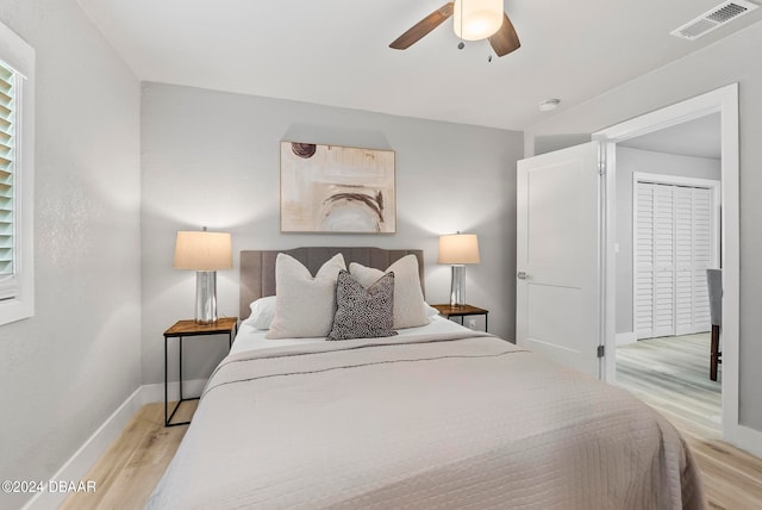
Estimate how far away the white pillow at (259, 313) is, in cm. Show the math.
Endpoints: (272, 295), (257, 330)
Real span ≈ 25.7 cm
Span in the image = √((272 − 257)² + (330 − 295)²) = 38 px
Focal length ≈ 360 px
Distance from the camera = focal length × real span ÷ span in the image = 360 × 25.7 ÷ 38 = 243.5 cm
